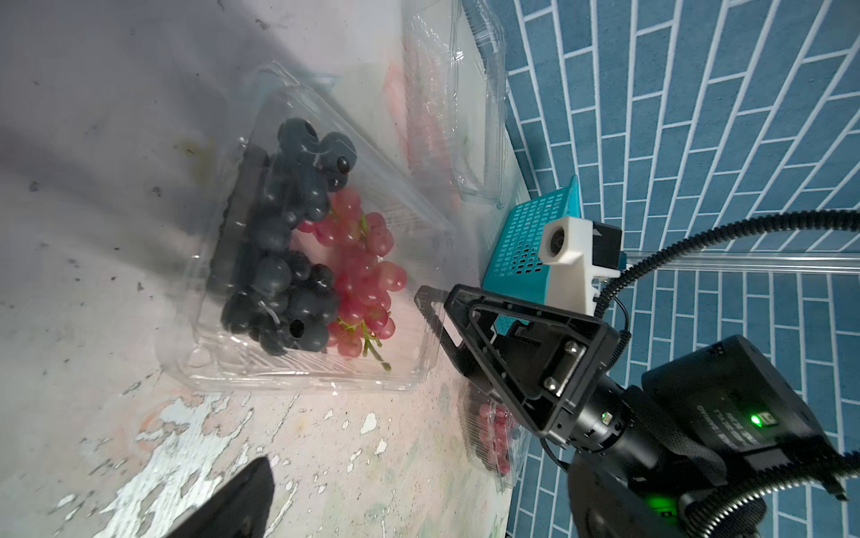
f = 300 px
how far ahead along the gripper direction is the teal basket seen at column 518, row 275
No need to be exact. Still 328 mm.
distance gripper fingertips→the red-grape container seen at column 318, row 247? No need to be exact. The fingertips are 130 mm from the red-grape container seen at column 318, row 247.
Identify whether the teal basket seen at column 518, row 275 is left or right of the gripper in the image. For the teal basket seen at column 518, row 275, it's right.
